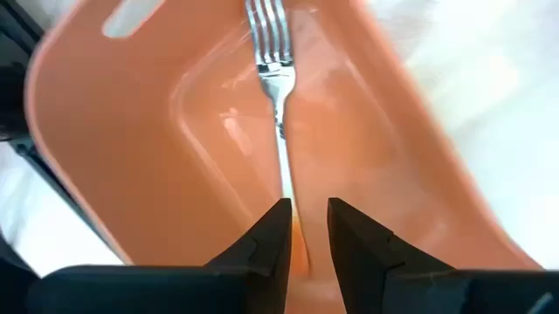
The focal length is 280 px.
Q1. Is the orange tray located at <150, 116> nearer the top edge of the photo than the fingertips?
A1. Yes.

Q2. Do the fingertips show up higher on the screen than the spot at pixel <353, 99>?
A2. No.

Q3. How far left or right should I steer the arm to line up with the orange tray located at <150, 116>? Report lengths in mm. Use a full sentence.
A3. The lateral move that lines the hand up with the orange tray located at <150, 116> is 91 millimeters left.

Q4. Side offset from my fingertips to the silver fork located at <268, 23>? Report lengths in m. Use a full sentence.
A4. The off-center distance of the silver fork located at <268, 23> from the gripper centerline is 0.018 meters left.

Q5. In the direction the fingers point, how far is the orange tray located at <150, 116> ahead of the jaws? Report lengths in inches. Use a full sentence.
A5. Moving straight along its axis, the tool tip reaches the level of the orange tray located at <150, 116> after 3.0 inches.

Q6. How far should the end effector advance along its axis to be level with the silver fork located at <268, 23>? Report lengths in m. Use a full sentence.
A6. Looking down the gripper's axis, the fingertips are behind the silver fork located at <268, 23> by 0.076 meters.

